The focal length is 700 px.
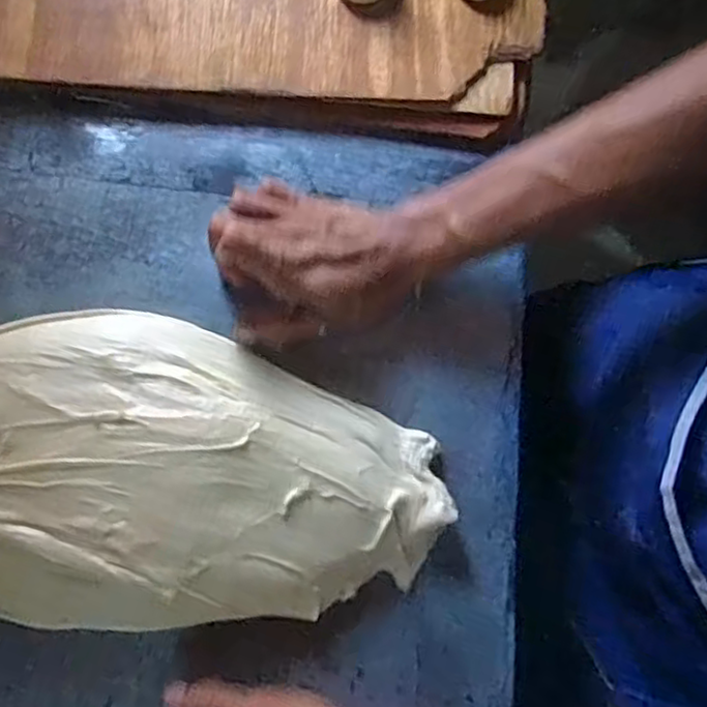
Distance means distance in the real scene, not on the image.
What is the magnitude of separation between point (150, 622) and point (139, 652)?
1.08 inches

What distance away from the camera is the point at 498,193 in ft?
1.376

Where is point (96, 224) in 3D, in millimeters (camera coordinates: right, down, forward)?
(-180, -90, 469)

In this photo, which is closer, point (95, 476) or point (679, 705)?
point (95, 476)

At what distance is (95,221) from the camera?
46.9 cm

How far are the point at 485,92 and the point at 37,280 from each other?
0.345 meters

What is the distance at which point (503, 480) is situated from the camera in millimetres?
483

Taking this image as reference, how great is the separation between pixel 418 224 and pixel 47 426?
26.0 centimetres

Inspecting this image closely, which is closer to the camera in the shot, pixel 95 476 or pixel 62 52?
pixel 95 476

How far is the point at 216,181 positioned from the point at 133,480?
213 millimetres

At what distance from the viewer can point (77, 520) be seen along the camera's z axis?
0.405 m

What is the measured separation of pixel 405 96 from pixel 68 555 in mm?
371

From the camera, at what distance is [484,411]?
1.600 ft

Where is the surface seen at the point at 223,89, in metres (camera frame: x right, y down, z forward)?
(-0.093, -0.190, 0.478)

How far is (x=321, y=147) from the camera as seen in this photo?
1.649ft

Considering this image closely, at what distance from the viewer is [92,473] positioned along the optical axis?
41.0 cm

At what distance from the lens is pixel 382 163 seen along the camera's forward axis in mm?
504

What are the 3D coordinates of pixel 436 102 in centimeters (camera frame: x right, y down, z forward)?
(6.0, -18.0, 49.4)

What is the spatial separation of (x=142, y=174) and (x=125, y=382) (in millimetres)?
154

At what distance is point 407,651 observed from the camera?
0.463 m

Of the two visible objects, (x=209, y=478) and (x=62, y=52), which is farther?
(x=62, y=52)

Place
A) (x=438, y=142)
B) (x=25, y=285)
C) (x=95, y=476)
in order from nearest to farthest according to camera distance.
1. (x=95, y=476)
2. (x=25, y=285)
3. (x=438, y=142)

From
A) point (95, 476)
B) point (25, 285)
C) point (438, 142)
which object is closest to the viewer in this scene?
point (95, 476)
